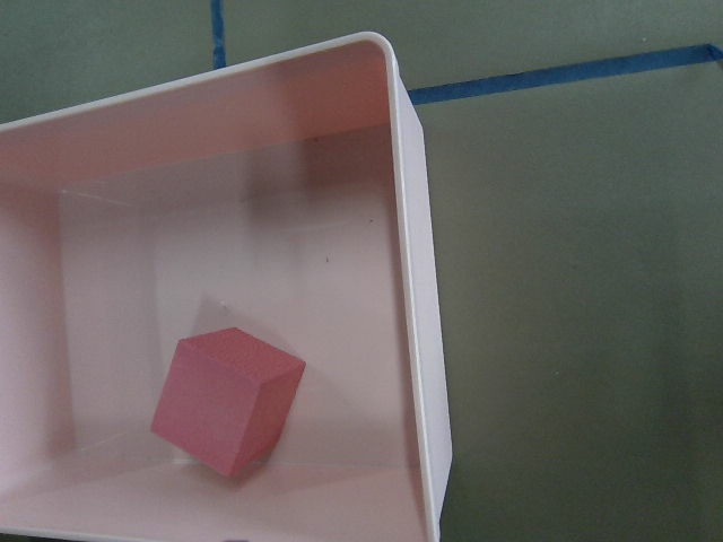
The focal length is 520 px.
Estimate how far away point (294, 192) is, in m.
0.361
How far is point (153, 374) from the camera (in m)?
0.398
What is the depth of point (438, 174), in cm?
33.2
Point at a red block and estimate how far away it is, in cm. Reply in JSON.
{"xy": [229, 390], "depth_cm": 30.6}
